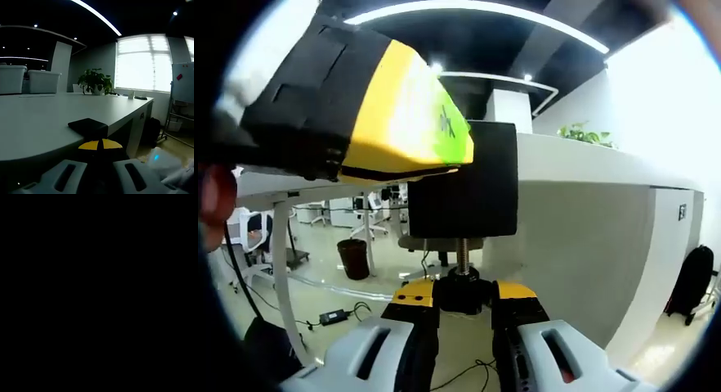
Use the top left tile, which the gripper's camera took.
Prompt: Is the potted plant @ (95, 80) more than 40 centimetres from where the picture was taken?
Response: Yes

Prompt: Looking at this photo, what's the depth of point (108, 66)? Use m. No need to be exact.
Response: Seen from the camera, point (108, 66) lies at a depth of 2.90 metres.

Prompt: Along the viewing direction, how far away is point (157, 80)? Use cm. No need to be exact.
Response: The range from the camera to point (157, 80) is 182 centimetres.

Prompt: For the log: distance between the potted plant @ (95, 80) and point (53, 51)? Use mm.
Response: Measured in 3D, the distance from the potted plant @ (95, 80) to point (53, 51) is 3236 millimetres.

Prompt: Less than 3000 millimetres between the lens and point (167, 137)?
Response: Yes

